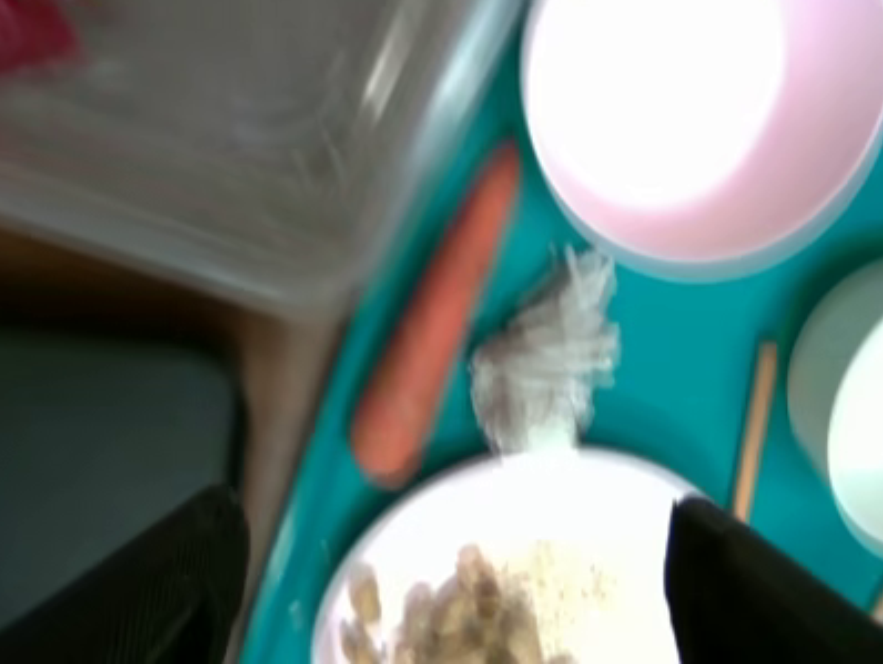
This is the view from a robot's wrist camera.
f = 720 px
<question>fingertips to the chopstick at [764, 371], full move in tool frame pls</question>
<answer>12.7 cm right, 9.8 cm down and 17.8 cm forward</answer>
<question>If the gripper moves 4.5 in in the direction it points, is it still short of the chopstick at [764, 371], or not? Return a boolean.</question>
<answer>true</answer>
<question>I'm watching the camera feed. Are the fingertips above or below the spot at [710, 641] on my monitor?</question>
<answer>above</answer>
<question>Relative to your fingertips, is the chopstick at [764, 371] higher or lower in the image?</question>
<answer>higher</answer>
